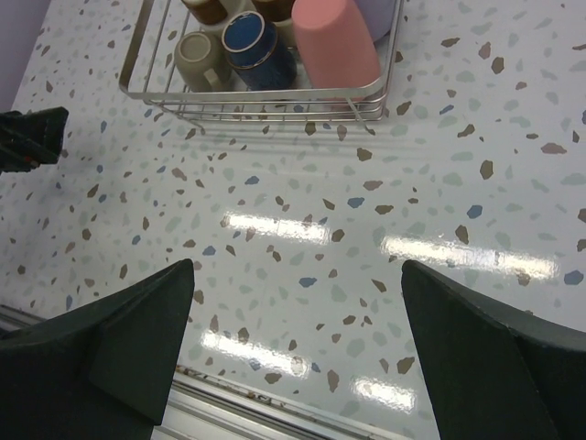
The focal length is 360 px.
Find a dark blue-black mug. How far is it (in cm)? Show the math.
Location: (259, 57)
Edge pixels: (235, 68), (280, 40)
Apparent span = sqrt((280 - 235)^2 + (68 - 40)^2) = 53 px
Actual span ≈ 5.7 cm
Depth = focal length * actual span / apparent span = 360 * 5.7 / 53 = 38.7 cm
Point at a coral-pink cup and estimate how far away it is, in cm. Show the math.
Location: (332, 36)
Edge pixels: (299, 52), (368, 31)
Apparent span = sqrt((368 - 299)^2 + (52 - 31)^2) = 72 px
Actual span ≈ 6.8 cm
Depth = focal length * actual span / apparent span = 360 * 6.8 / 72 = 34.0 cm
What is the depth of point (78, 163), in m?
0.57
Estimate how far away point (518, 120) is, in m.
0.36
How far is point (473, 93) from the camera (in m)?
0.39
